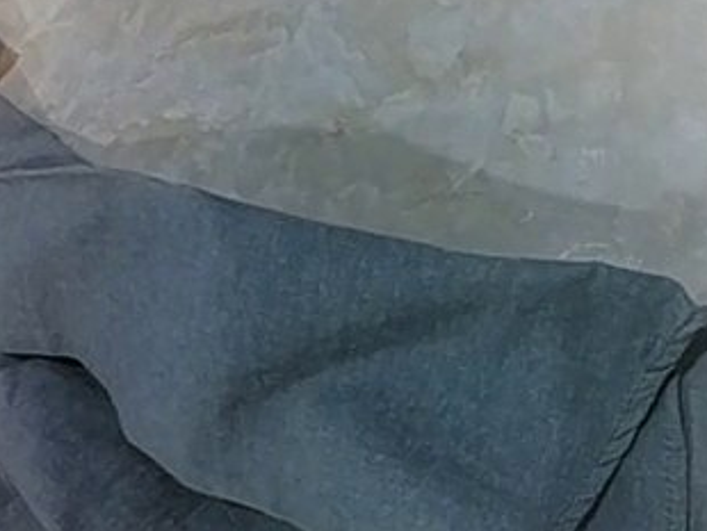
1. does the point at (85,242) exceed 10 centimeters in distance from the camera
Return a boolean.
true
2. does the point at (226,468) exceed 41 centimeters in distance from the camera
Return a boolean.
false
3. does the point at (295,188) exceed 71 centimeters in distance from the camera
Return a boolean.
false
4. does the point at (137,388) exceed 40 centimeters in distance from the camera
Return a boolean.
false
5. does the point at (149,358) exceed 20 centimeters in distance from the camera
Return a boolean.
true
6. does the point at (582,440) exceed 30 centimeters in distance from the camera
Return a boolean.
false
